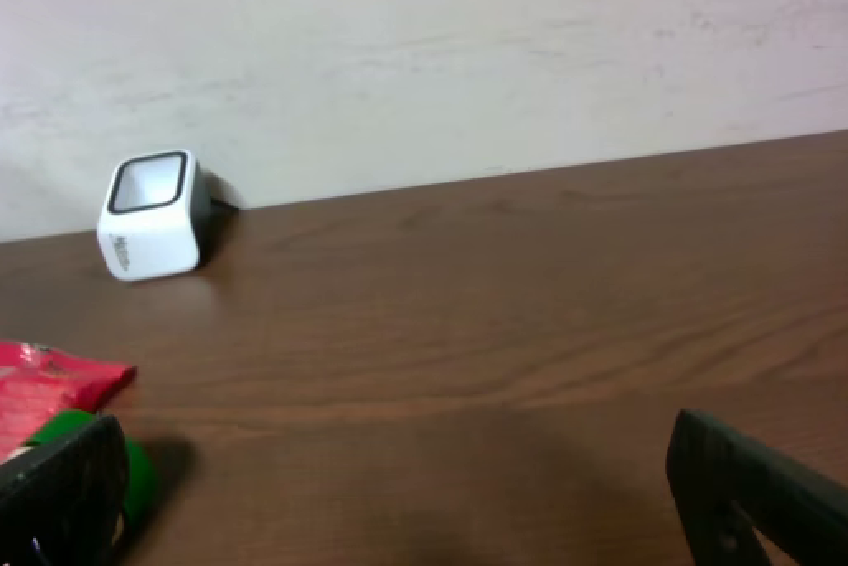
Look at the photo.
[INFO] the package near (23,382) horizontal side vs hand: Left
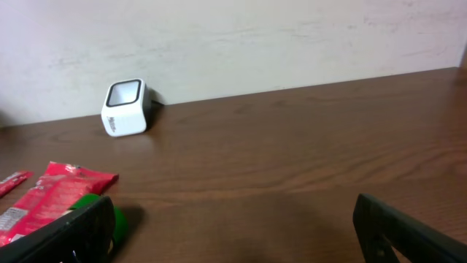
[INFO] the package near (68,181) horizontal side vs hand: Left
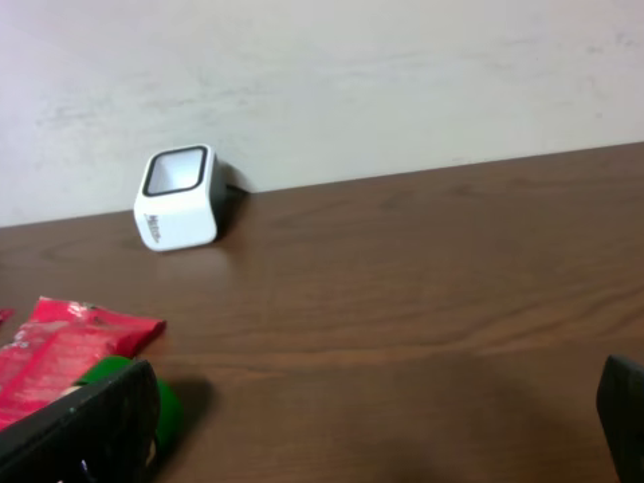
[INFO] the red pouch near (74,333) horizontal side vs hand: Left
